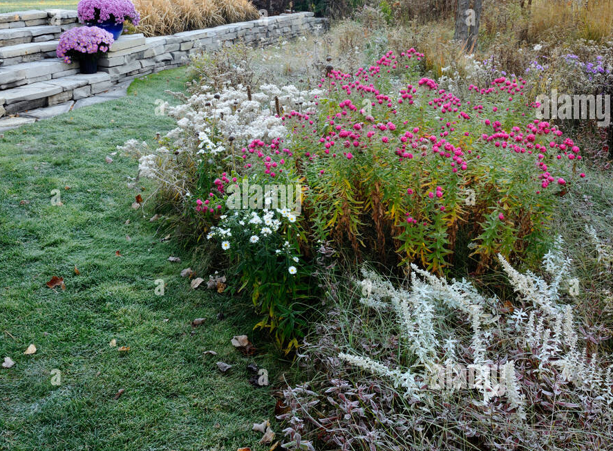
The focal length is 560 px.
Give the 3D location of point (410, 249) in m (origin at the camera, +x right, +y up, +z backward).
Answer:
(0.51, -0.12, -2.82)

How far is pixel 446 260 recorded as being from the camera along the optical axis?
300 cm

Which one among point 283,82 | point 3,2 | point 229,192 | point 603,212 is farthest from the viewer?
point 3,2

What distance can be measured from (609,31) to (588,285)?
5341mm

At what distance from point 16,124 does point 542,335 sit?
5282mm

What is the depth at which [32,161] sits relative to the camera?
4.72 meters

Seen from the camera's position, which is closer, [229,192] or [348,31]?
[229,192]

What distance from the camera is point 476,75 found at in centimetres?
583

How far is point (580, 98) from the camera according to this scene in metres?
5.36

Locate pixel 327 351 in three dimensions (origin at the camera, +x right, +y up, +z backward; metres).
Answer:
(0.09, -0.57, -2.56)

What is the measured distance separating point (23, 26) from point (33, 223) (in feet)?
15.9

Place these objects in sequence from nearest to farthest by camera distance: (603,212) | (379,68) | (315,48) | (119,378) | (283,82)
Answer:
(119,378)
(603,212)
(379,68)
(283,82)
(315,48)

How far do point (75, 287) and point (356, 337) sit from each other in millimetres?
1734

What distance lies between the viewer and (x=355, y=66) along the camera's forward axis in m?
6.10

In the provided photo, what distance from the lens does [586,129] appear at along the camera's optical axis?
5.15 metres

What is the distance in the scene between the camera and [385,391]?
231 cm

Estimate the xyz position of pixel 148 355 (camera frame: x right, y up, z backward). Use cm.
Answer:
(-80, -65, -278)

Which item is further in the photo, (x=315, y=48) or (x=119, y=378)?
(x=315, y=48)

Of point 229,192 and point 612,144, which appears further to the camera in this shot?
point 612,144

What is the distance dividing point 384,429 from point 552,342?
0.86 m

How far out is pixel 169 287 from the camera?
3.35 metres

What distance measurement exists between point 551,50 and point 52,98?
19.1 ft

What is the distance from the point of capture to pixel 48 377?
8.42 ft
